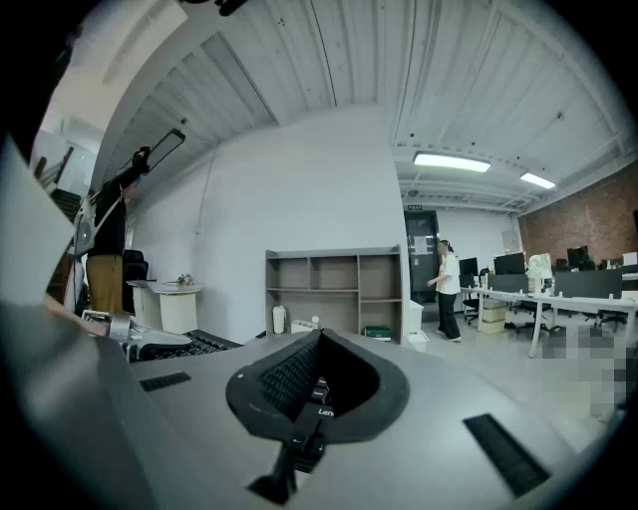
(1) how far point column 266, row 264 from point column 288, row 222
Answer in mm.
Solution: 381 millimeters.
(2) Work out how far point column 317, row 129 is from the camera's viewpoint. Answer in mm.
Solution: 1257 millimeters.
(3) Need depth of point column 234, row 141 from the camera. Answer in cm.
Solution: 154.3 centimeters.
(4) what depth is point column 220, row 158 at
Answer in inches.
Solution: 61.0 inches.
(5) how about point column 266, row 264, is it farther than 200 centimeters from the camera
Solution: No.
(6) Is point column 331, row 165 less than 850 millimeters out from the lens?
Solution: No.
